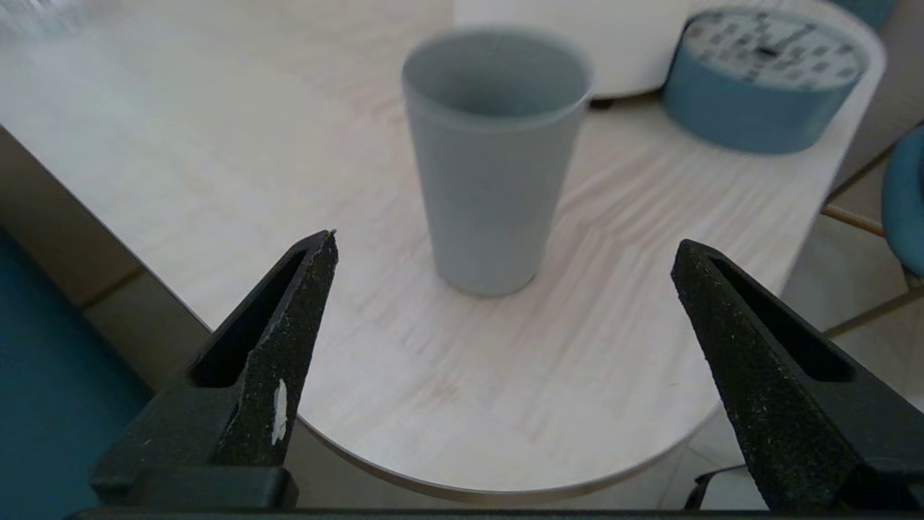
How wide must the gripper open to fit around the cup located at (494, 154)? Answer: approximately 0.071 m
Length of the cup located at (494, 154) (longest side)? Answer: approximately 0.134 m
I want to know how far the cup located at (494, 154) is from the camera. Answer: approximately 0.193 m
